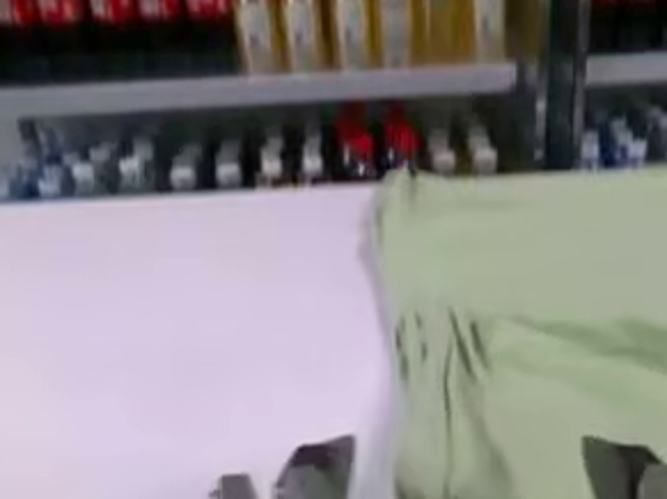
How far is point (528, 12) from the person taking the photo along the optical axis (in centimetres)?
112.9

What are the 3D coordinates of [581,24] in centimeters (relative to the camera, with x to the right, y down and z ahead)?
(36.9, -33.5, 109.7)

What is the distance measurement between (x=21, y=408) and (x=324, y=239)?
19.4cm

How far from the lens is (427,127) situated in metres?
1.427

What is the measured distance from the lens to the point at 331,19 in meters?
1.209

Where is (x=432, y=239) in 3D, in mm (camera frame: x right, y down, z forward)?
(60, -6, 448)

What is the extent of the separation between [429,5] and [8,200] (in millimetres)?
751

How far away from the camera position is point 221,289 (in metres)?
0.418

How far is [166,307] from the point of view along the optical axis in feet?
1.328

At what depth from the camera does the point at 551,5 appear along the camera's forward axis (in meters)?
1.085

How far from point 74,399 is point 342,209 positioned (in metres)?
0.222

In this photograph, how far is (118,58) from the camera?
1.230 meters

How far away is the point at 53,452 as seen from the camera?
12.19 inches

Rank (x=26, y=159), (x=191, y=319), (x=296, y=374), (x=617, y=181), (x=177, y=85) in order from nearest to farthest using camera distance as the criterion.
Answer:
(x=296, y=374) < (x=191, y=319) < (x=617, y=181) < (x=177, y=85) < (x=26, y=159)

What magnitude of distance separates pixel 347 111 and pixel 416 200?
95.3cm

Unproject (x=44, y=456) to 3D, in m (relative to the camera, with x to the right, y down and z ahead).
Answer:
(-0.112, 0.082, 0.309)

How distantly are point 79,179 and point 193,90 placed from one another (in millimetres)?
245

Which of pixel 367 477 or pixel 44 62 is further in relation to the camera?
pixel 44 62

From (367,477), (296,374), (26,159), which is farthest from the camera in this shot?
(26,159)

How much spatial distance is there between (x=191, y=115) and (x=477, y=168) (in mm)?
565

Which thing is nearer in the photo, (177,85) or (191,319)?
(191,319)

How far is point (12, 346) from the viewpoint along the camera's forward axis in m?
0.383

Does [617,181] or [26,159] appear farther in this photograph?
[26,159]
